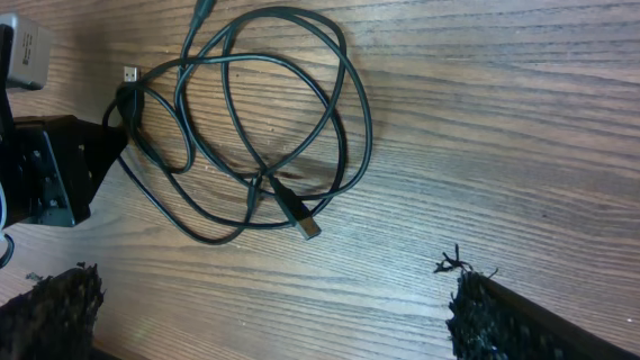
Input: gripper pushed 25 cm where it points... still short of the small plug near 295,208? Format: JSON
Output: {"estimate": false}
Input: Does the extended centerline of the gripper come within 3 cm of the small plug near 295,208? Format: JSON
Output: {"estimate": false}
